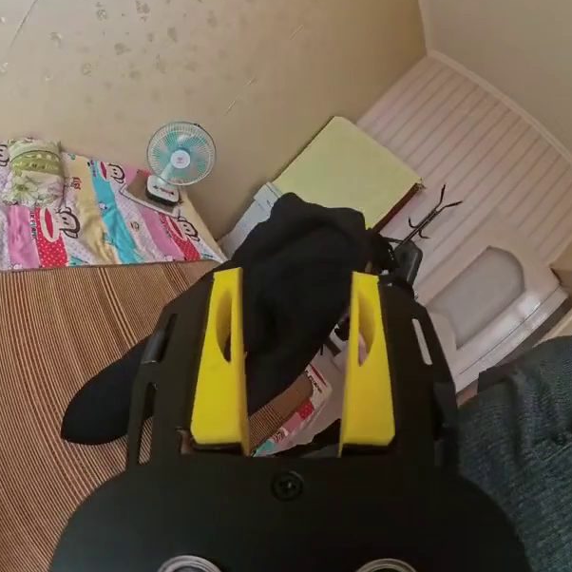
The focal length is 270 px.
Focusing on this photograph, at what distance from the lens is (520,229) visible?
1.860 meters

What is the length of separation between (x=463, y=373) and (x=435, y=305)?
29.49 inches

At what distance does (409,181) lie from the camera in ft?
6.701

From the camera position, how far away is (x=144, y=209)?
1.312 metres

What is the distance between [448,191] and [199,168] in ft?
7.098

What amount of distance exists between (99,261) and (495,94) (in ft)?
11.534

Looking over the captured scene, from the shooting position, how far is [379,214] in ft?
7.093

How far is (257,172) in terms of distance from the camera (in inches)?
90.20

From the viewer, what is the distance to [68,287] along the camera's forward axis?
0.734 metres

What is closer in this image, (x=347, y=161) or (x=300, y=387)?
(x=300, y=387)

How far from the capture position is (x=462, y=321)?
2.197 metres

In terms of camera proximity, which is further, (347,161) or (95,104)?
(347,161)

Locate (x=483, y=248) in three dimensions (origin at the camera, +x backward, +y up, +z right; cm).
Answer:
(-204.0, 33.2, 180.9)

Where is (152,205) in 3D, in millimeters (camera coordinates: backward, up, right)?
(-1374, 444, -760)

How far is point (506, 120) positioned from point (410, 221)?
1.544 meters

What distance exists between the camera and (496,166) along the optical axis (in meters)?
1.895

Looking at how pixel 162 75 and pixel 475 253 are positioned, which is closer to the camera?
pixel 162 75

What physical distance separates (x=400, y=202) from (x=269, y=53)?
1598 mm

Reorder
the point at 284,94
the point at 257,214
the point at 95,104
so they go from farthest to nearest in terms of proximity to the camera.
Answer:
the point at 257,214
the point at 284,94
the point at 95,104

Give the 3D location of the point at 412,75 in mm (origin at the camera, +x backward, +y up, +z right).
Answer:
(-2117, 2250, 1332)

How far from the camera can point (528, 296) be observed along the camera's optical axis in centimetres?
186.5

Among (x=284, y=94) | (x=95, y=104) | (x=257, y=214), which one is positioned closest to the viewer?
(x=95, y=104)

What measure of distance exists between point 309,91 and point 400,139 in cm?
106.3
